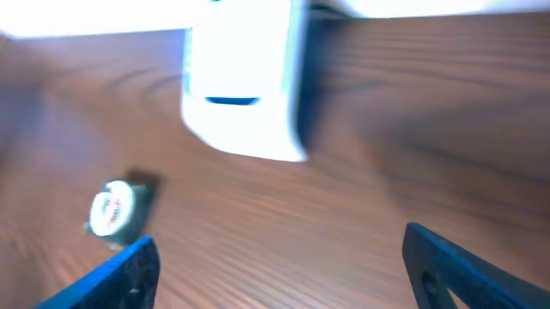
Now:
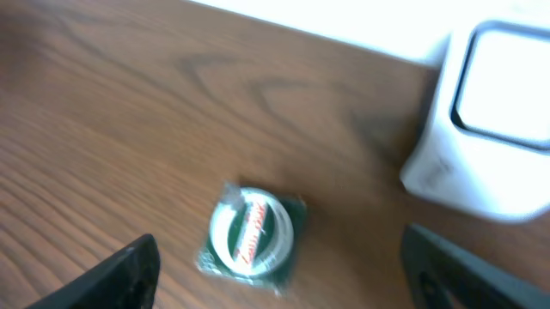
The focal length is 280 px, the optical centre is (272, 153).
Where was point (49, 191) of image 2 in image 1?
[45, 200]
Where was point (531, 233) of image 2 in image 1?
[318, 171]
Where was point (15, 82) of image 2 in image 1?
[31, 134]
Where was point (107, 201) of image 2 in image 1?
[68, 200]
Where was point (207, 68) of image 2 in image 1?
[119, 89]
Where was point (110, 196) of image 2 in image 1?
[69, 197]
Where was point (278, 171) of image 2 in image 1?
[150, 158]
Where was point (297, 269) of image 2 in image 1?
[154, 227]
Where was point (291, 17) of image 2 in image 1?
[166, 23]
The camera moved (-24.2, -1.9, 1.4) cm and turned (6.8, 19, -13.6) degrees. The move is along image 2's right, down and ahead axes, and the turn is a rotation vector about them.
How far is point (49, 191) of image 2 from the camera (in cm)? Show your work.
Same point in image 1: (45, 200)
Lens distortion: small
With the camera's turn undone = (45, 200) rotated by (-6.8, -19, 13.6) degrees = (-199, 168)
Shift in x = -199 - 49 = -248 px
Pixels from centre = -199 - 272 = -471 px
Depth = (focal length * move right - pixels from centre * move ahead) / shift = (280 * (-24.2) - (-471) * 1.4) / (-248) = (-6776 - (-659.4)) / (-248) = -6116.6 / (-248) = 24.7 cm
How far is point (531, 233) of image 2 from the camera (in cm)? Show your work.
Same point in image 1: (318, 171)
Lens distortion: small
With the camera's turn undone = (318, 171) rotated by (-6.8, -19, 13.6) degrees = (215, 204)
Shift in x = 215 - 531 = -316 px
Pixels from centre = 215 - 272 = -57 px
Depth = (focal length * move right - pixels from centre * move ahead) / shift = (280 * (-24.2) - (-57) * 1.4) / (-316) = (-6776 - (-79.8)) / (-316) = -6696.2 / (-316) = 21.2 cm
